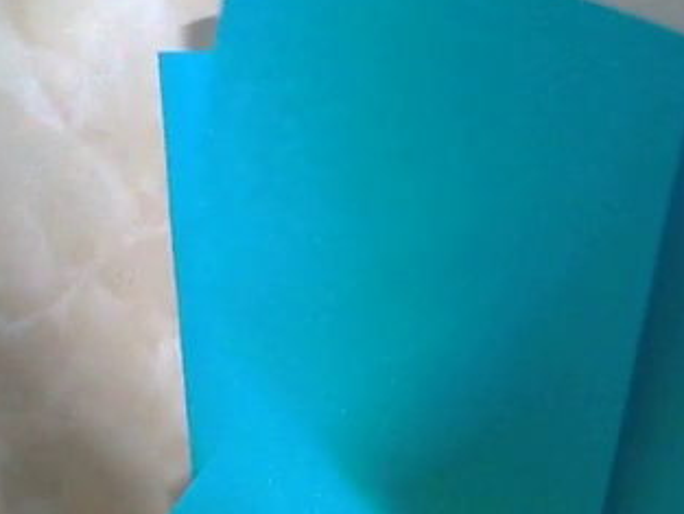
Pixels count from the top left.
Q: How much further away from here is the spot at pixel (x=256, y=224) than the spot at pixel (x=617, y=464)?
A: 2.3 centimeters
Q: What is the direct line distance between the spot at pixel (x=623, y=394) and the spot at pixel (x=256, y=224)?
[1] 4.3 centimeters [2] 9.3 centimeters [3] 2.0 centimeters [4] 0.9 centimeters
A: [1]
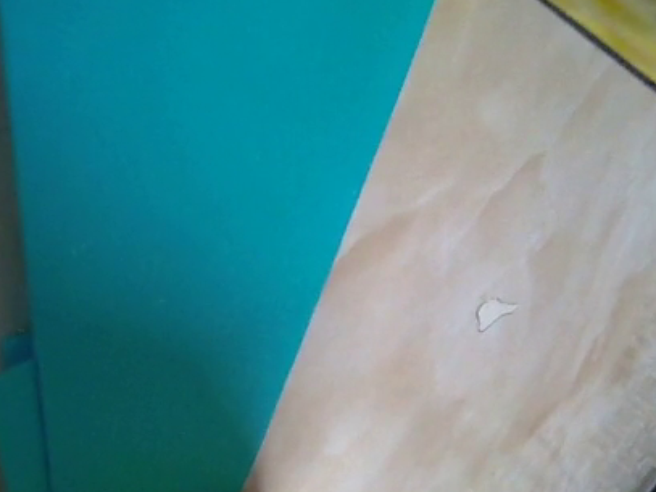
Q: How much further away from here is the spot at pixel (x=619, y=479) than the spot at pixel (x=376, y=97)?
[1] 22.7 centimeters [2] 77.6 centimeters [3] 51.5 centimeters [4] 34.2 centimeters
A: [1]
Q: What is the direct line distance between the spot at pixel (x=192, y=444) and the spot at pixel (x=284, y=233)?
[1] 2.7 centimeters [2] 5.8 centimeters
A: [1]
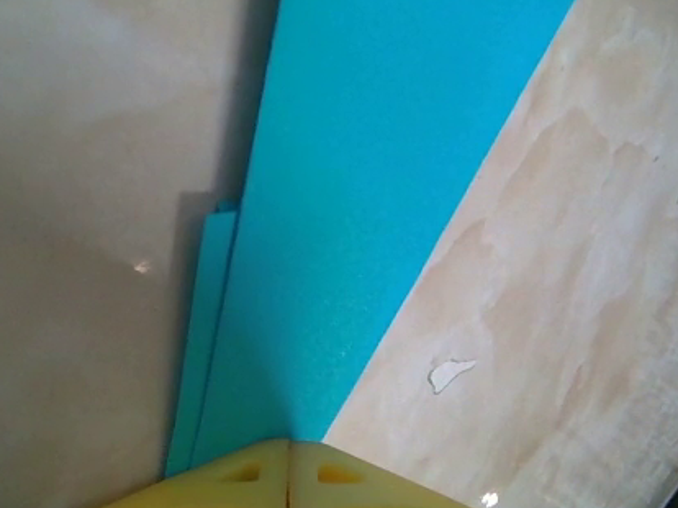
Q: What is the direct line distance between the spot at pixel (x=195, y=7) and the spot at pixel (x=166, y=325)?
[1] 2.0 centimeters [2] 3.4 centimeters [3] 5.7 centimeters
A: [2]
